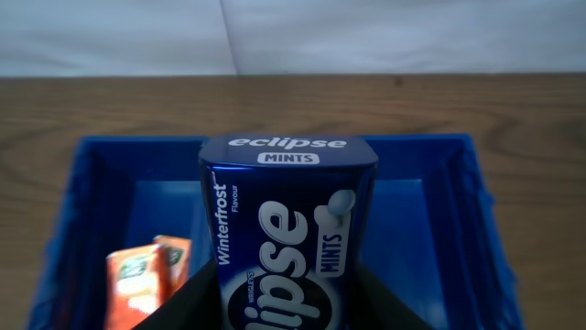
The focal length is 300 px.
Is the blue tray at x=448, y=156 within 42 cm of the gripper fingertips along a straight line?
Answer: Yes
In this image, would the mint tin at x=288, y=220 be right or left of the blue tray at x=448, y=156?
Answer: left
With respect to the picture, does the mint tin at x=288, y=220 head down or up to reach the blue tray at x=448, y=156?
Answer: up
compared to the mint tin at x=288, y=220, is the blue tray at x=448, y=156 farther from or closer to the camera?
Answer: farther
